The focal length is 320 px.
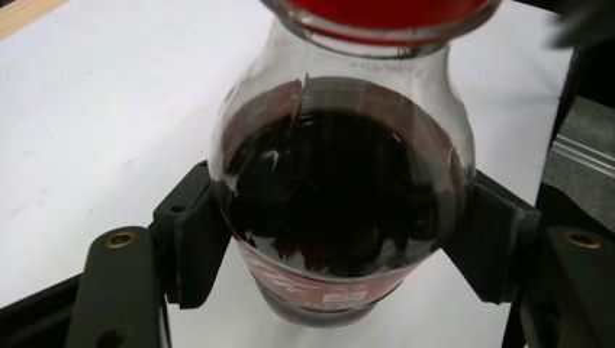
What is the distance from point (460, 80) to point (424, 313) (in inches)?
8.45

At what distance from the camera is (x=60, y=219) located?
218 mm

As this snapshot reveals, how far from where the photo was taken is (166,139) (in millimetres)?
254

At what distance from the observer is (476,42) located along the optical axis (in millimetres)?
323

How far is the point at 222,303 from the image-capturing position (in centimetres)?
19.3

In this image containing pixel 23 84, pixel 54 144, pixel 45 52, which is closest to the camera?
pixel 54 144

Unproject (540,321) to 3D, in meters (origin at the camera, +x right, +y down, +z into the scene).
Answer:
(0.050, 0.031, 0.067)

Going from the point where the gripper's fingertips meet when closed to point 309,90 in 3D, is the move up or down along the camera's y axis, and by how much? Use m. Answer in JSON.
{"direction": "up", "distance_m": 0.025}

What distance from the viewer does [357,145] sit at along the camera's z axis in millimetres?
65

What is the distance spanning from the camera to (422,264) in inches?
8.11

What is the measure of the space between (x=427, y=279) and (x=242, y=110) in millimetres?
178

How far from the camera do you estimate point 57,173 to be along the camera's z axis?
0.24 meters

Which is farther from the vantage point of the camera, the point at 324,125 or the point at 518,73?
the point at 518,73

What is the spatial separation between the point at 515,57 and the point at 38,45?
1.556 feet

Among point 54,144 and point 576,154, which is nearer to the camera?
point 54,144

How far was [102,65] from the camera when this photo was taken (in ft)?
0.97

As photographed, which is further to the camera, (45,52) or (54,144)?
(45,52)

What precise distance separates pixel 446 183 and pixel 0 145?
32.8cm

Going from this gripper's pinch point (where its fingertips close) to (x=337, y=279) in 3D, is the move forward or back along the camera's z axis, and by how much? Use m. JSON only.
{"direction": "back", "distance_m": 0.039}

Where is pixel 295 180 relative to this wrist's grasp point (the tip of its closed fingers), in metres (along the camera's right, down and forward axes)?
(-0.012, -0.006, -0.046)

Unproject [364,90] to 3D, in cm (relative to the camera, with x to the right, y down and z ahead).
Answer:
(1.1, -1.6, 6.2)

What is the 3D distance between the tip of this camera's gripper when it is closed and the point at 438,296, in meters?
0.13

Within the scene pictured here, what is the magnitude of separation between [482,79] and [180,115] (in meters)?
0.28

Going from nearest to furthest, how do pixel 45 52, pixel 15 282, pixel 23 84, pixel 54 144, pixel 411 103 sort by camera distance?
pixel 411 103 < pixel 15 282 < pixel 54 144 < pixel 23 84 < pixel 45 52

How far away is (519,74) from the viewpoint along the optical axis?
0.30m

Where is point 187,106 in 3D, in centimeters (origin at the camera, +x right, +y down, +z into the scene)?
(-10.4, -5.9, 27.2)

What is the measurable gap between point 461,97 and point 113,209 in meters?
0.30
